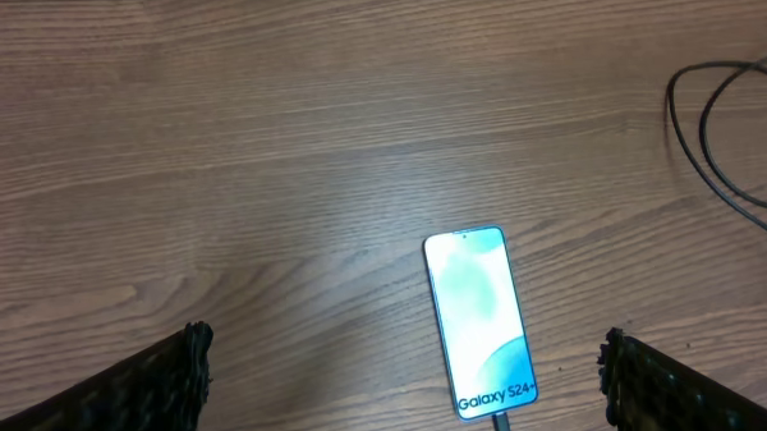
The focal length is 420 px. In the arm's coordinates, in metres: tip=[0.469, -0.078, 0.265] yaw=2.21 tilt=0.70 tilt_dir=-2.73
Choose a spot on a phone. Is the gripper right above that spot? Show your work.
Phone: pixel (492, 379)
Where the gripper would land: (346, 313)
Error right in the picture ≈ 0.126 m
Error up in the picture ≈ -0.054 m
Picture right, in the arm's axes = (cos(yaw), sin(yaw)) = (cos(2.21), sin(2.21)) = (-0.597, 0.803)
Picture up, in the arm's axes = (-sin(yaw), cos(yaw)) = (-0.803, -0.597)
Move = error right × picture right + error up × picture up = 0.126 × (-0.597, 0.803) + (-0.054) × (-0.803, -0.597) = (-0.032, 0.133) m
Target = tip + move = (0.469, -0.078) + (-0.032, 0.133) = (0.437, 0.055) m
Length of the move = √((-0.032)² + 0.133²) = 0.137 m
Lined up (within 0.02 m)? 0.137 ≥ 0.02, so no
